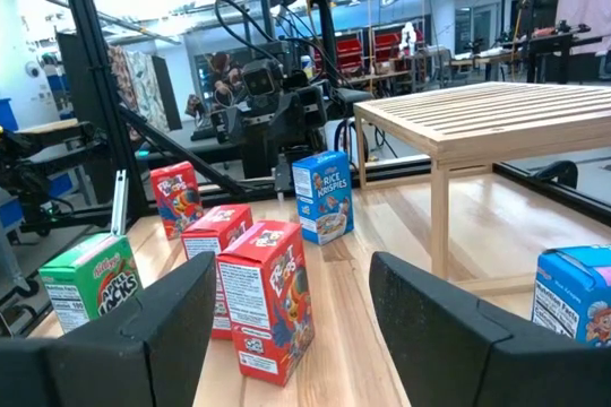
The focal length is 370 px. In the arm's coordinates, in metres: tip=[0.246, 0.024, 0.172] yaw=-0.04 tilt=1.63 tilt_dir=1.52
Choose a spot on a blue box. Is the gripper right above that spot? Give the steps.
Blue box: at (579, 295)
Going straight down, the gripper lands: below the image
Offset right in the image: about 0.150 m
Offset up in the image: about 0.073 m
Image right, in the arm's axes = (cos(yaw), sin(yaw)) = (cos(-0.04), sin(-0.04)) = (0.999, -0.040)
Image up, in the arm's axes = (-sin(yaw), cos(yaw)) = (0.040, 0.999)
Move = offset right * image right + offset up * image up = 0.150 * (0.999, -0.040) + 0.073 * (0.040, 0.999) = (0.153, 0.067) m
Target = tip + move = (0.246, 0.024) + (0.153, 0.067) = (0.399, 0.091) m
Distance to move = sqrt(0.153^2 + 0.067^2) = 0.167 m
Lined up (within 0.02 m)? 0.167 >= 0.02, so no
